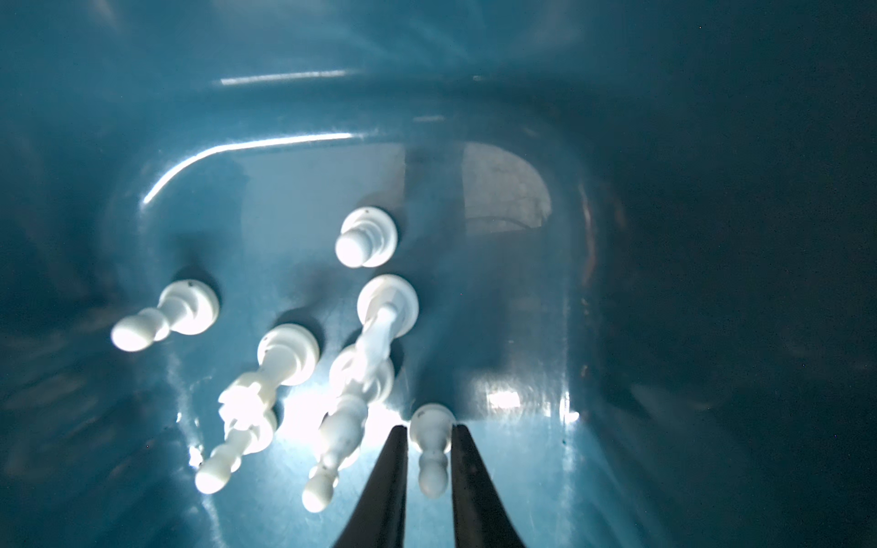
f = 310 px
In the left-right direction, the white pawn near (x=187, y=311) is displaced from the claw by 68 mm to the left.
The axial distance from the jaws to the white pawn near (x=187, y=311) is 13 mm.
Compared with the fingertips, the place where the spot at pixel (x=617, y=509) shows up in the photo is lower.
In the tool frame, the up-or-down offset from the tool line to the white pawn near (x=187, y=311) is 36 mm up.
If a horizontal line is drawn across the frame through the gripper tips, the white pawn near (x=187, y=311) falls above it.
